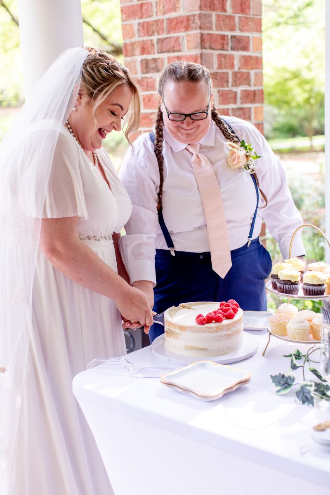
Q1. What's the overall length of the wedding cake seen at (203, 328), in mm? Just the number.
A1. 225

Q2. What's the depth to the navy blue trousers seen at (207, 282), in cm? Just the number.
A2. 296.1

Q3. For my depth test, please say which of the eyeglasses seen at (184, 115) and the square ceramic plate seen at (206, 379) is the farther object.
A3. eyeglasses

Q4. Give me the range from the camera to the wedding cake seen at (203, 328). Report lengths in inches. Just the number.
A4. 91.9

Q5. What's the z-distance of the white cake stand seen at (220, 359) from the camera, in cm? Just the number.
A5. 231.5

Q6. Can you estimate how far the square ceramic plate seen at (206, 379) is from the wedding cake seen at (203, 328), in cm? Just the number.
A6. 19.0

